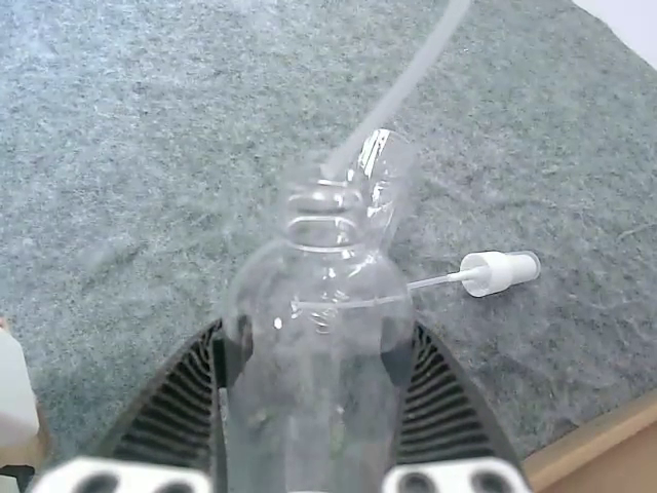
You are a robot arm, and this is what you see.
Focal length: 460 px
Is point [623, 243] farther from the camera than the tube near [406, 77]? No
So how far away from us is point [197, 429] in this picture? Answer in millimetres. It's 90 millimetres away.
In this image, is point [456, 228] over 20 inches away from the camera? No
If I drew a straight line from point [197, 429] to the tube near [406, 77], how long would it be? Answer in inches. roughly 13.0 inches
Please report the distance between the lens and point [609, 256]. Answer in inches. 11.8 inches, roughly.
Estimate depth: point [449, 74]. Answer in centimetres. I'd estimate 37.7 centimetres.
